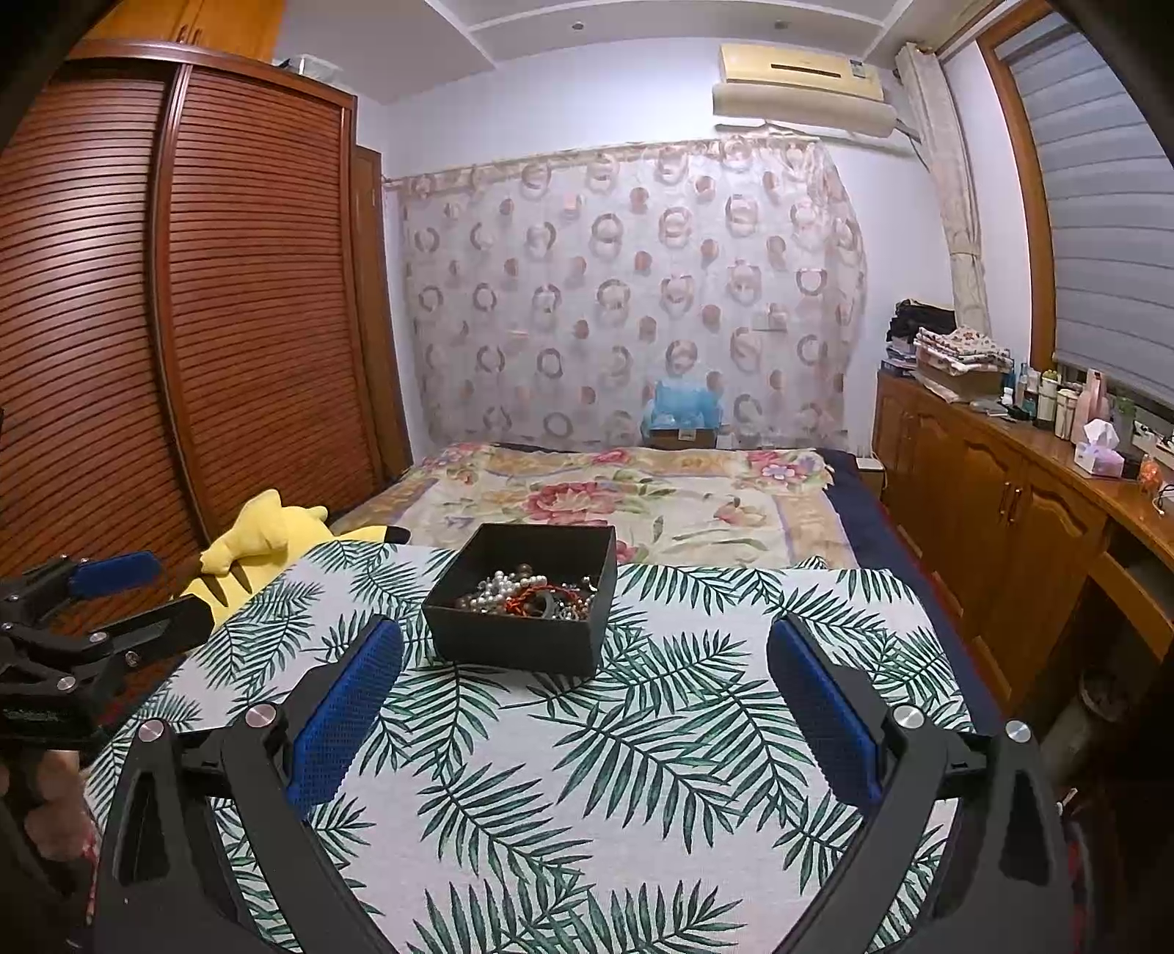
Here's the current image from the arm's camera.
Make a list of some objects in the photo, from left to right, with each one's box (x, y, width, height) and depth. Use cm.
- floral bed: [87, 541, 884, 413], 21.6 cm
- yellow plush toy: [184, 489, 204, 139], 66.2 cm
- floral bed: [333, 443, 523, 125], 113.9 cm
- patterned curtain: [404, 135, 462, 315], 204.4 cm
- black box: [423, 524, 194, 153], 41.4 cm
- blue plastic bag: [641, 380, 81, 59], 208.8 cm

